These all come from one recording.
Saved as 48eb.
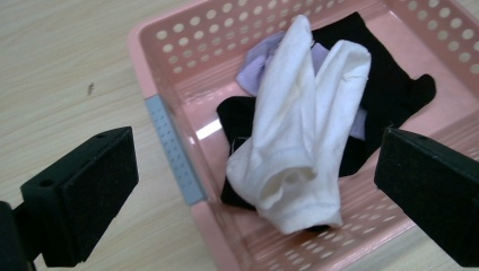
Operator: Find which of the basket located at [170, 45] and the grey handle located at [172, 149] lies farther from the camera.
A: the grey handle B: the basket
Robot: B
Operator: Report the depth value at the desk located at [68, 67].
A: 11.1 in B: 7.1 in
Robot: A
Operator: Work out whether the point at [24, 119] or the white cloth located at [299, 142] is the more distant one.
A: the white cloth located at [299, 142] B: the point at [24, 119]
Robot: B
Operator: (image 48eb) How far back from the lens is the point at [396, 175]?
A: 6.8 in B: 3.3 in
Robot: B
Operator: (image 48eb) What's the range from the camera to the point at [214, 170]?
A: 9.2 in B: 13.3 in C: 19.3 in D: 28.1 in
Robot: A
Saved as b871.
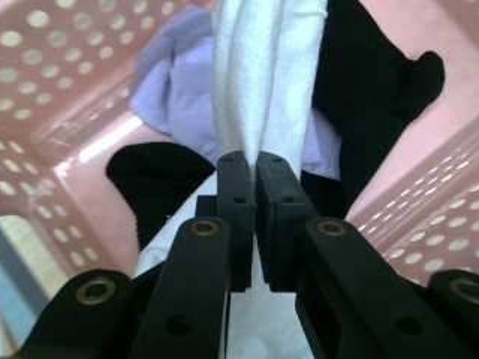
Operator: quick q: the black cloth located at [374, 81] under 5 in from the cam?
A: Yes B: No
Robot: B
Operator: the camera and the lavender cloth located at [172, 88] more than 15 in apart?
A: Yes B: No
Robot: B
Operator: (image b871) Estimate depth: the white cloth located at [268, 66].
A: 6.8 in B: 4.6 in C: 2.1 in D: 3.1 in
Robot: B
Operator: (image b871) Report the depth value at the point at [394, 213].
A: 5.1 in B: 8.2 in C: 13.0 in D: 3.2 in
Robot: B
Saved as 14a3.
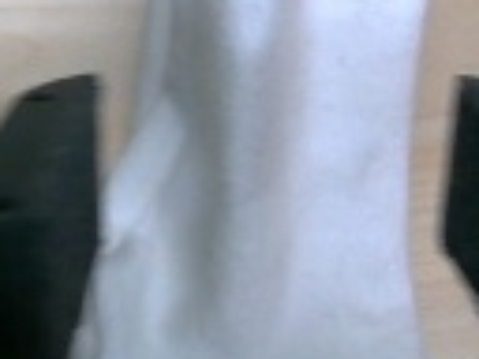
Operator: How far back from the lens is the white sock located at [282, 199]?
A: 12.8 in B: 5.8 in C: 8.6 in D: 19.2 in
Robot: B
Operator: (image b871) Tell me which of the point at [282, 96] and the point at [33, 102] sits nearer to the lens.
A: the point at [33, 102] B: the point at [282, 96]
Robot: B
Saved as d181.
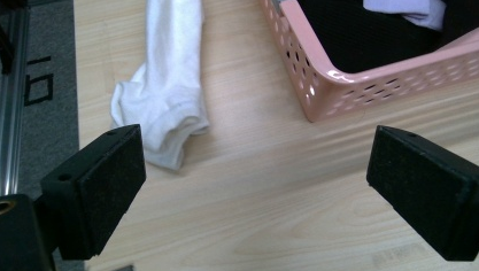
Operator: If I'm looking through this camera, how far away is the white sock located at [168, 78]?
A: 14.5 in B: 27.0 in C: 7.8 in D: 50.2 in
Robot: C
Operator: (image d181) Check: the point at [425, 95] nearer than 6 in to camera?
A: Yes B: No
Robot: B
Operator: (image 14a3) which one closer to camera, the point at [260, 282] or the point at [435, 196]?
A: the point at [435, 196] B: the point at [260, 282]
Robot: B
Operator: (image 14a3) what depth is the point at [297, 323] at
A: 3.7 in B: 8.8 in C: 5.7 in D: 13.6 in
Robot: C
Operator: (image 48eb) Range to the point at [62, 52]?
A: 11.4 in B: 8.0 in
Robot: A
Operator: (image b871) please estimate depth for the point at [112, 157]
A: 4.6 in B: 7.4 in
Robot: B
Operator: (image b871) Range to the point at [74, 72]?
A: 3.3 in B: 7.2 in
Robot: B
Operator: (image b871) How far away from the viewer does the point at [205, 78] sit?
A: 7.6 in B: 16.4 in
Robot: A
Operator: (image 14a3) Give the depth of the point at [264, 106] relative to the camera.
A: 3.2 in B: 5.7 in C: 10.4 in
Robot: B
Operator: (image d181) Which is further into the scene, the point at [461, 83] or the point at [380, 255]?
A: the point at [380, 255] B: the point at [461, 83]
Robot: B
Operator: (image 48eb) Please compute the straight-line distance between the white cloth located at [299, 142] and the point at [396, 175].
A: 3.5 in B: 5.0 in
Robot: A
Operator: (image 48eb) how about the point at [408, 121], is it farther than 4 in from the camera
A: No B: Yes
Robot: B
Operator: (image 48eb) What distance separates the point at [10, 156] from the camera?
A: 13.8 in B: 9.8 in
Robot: B
